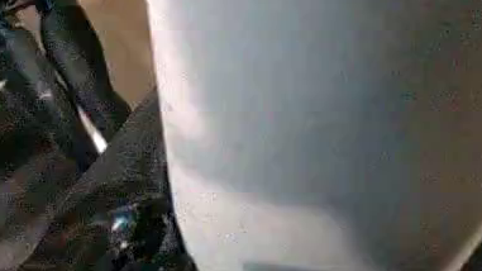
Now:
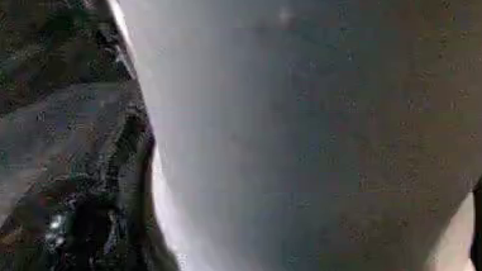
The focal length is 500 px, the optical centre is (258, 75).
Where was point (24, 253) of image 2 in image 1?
on the gripper
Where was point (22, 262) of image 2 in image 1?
on the gripper
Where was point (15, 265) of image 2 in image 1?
on the gripper
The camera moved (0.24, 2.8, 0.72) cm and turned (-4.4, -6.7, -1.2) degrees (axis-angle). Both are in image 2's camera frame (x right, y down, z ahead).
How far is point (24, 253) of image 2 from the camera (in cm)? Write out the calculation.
Match in image 1: it moves with the camera, so can't triangulate
Estimated depth ≈ 7.1 cm
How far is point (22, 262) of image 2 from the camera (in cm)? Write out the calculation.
Match in image 1: it moves with the camera, so can't triangulate
Estimated depth ≈ 7.0 cm
